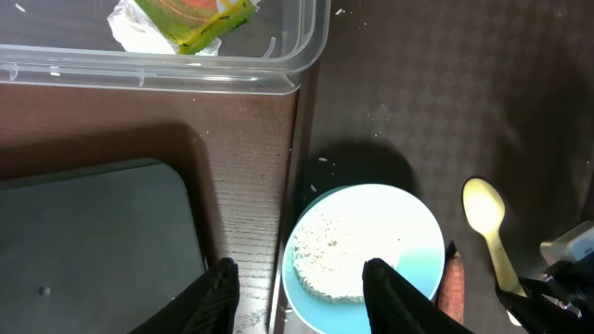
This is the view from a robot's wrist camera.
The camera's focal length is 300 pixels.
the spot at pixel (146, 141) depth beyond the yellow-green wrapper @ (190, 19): 54mm
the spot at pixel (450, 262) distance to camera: 271mm
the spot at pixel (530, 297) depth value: 242mm
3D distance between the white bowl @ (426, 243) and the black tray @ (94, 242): 258mm
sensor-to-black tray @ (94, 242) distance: 231mm
